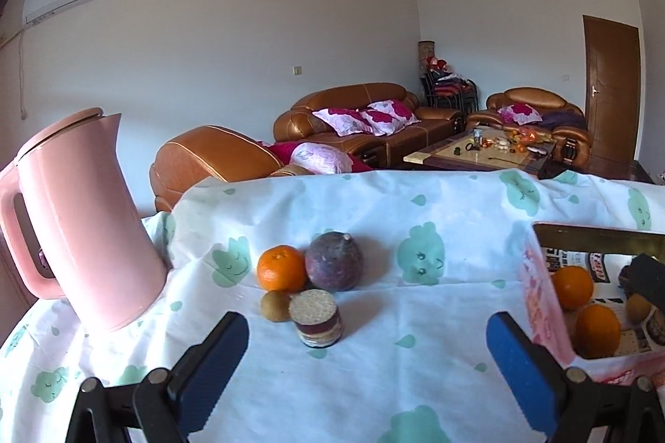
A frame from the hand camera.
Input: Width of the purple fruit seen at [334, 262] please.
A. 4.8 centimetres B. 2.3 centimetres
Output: A
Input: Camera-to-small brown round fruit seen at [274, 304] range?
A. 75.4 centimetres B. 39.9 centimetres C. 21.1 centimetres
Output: C
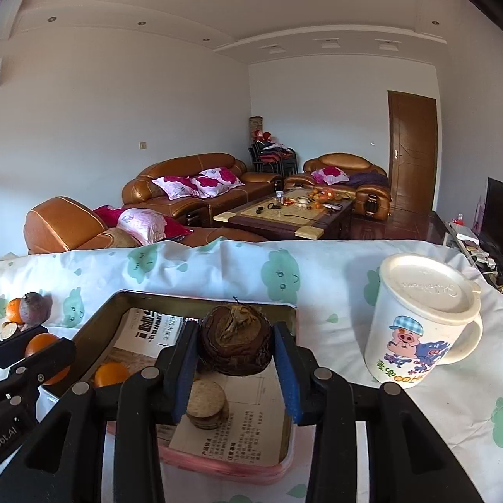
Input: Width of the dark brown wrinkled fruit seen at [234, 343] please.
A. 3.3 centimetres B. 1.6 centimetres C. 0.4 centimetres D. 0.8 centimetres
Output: A
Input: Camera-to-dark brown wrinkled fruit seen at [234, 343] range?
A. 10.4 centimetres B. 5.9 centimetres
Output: A
